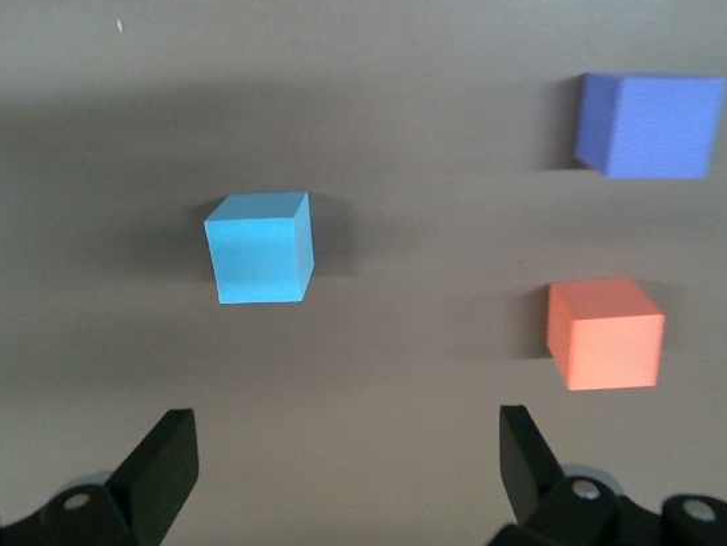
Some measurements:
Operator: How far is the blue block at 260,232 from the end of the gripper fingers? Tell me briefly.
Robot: The gap is 19.3 centimeters.
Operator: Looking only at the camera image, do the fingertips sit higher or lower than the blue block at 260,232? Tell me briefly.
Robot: The fingertips are lower in the camera image.
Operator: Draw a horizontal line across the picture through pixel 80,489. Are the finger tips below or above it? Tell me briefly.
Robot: In the picture, the finger tips are above pixel 80,489.
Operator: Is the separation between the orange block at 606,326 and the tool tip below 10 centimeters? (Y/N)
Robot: N
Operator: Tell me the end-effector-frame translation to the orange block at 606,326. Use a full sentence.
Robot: You'd move 16.9 centimeters to the right, 3.2 centimeters down and 19.2 centimeters forward.
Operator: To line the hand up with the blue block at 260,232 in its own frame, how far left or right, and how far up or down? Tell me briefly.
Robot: You'd move 6.7 centimeters to the left and 3.7 centimeters up.
